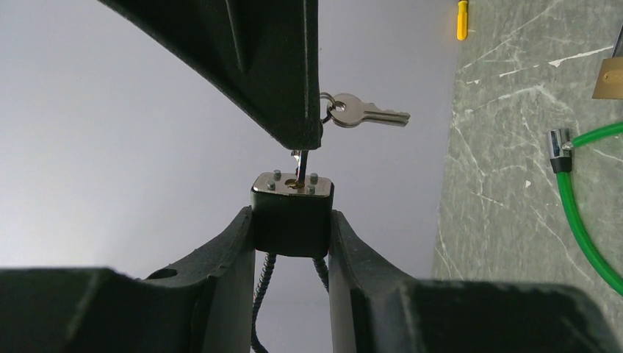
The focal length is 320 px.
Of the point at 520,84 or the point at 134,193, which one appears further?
the point at 134,193

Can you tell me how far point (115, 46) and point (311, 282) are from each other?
0.695 m

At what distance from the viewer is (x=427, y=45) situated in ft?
2.352

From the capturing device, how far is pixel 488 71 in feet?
1.984

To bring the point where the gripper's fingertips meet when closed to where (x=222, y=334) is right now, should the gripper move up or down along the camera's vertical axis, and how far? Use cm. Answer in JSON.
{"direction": "down", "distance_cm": 2.2}

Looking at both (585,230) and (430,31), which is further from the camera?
(430,31)

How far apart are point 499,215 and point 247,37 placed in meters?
0.583

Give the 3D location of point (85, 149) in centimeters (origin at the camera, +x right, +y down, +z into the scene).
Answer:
(-50.4, -6.5, 70.3)

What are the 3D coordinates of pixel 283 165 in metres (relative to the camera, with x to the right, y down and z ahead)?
(-0.062, -0.029, 0.736)

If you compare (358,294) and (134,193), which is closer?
(358,294)

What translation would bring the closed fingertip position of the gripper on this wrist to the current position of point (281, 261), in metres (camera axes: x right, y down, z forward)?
(-0.065, 0.187, 0.634)

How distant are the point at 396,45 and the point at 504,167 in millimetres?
357

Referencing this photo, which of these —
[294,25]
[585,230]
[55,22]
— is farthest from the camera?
[55,22]

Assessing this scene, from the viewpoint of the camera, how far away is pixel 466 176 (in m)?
0.659

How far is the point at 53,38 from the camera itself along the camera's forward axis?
2.151ft

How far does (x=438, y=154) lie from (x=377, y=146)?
0.152m

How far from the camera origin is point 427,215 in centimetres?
78.5

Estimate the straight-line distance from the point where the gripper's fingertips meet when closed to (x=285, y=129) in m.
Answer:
0.050

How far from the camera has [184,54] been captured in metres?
0.095

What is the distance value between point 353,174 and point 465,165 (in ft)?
0.797

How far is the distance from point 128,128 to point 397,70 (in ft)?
2.027

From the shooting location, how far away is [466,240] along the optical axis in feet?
2.138

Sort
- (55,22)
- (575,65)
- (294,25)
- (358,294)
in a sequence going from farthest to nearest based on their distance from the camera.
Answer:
(55,22) > (575,65) > (294,25) > (358,294)

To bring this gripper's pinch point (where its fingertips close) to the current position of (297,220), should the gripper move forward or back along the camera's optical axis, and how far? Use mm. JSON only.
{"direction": "back", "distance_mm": 21}

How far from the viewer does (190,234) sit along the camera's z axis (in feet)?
2.471

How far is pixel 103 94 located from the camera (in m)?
0.681

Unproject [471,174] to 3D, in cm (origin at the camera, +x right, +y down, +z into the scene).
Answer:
(32.7, -0.8, 64.3)
